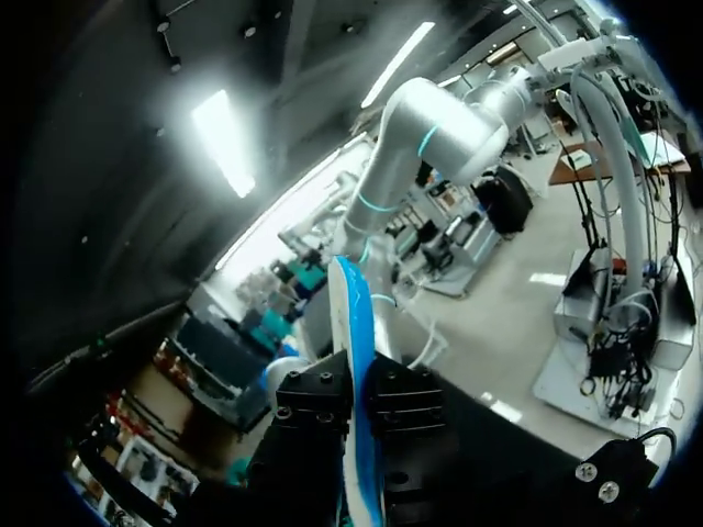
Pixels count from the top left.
> Which of the spot at [535, 316] or the spot at [422, 192] is the shorter distance from the camera?
The spot at [535, 316].
> What's the z-distance of the spot at [256, 261] from the camera?
4.51 m.
> Say the depth of the spot at [501, 367].
1.06 m.
> Find the depth of the spot at [247, 118].
2.23 m.
